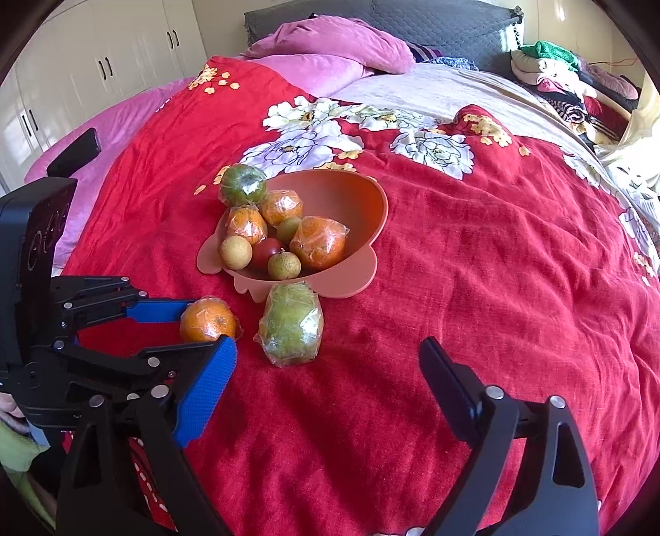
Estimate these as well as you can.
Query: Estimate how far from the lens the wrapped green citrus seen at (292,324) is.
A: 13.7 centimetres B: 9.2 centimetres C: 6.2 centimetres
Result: A
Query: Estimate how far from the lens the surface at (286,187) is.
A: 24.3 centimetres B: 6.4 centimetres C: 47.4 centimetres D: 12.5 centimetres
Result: A
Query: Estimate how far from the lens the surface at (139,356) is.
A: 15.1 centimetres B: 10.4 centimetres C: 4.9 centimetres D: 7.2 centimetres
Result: B
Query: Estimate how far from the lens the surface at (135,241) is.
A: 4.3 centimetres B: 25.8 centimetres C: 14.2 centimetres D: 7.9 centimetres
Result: B
